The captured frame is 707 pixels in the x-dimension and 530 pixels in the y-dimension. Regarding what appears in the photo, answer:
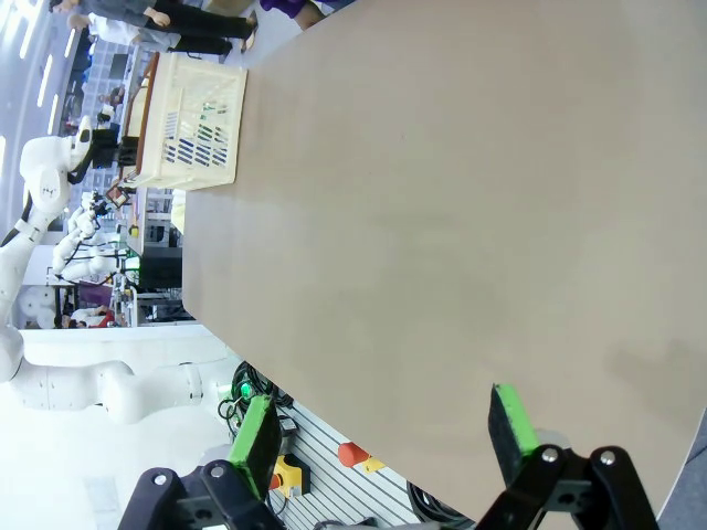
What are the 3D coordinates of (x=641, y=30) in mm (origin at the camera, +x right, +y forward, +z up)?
(198, 176, 166)

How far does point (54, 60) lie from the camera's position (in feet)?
10.703

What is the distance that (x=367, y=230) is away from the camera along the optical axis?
0.432 meters

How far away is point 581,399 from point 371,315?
23.6 cm

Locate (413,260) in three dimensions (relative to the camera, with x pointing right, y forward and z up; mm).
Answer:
(64, 374, 17)

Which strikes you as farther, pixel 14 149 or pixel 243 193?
pixel 14 149

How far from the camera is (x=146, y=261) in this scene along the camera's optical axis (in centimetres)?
236.8

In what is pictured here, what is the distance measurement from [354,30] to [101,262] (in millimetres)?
2886

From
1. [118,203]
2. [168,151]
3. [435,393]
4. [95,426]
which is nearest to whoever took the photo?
[435,393]

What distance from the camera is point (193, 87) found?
65.9 centimetres

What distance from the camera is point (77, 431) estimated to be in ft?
3.651

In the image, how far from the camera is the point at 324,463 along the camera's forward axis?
70.5 centimetres

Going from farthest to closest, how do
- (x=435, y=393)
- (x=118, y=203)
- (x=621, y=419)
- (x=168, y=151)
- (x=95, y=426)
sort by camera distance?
(x=118, y=203) > (x=95, y=426) > (x=168, y=151) > (x=435, y=393) > (x=621, y=419)

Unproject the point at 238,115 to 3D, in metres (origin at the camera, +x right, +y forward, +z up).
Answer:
(-0.207, 0.717, 0.314)

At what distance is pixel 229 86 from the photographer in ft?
2.271

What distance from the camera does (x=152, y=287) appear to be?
2.459 meters

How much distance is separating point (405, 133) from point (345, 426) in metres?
0.338

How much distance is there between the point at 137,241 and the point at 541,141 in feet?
8.768

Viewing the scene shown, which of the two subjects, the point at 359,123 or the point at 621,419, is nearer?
the point at 621,419

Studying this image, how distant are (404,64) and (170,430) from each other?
1.369 metres

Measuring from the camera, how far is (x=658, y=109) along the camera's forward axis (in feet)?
0.591

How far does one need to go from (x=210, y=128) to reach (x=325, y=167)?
0.328 meters
